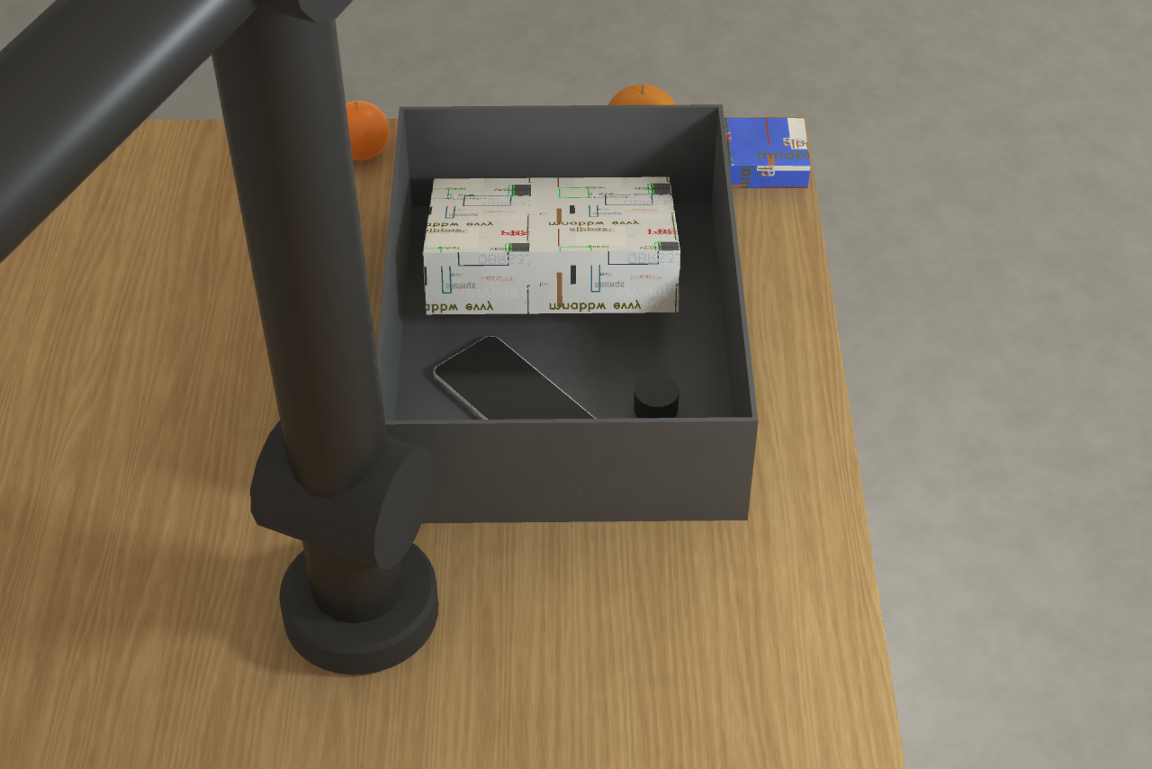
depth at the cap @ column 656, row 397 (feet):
5.0
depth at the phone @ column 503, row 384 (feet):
5.1
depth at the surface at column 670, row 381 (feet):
5.0
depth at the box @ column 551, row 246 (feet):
5.0
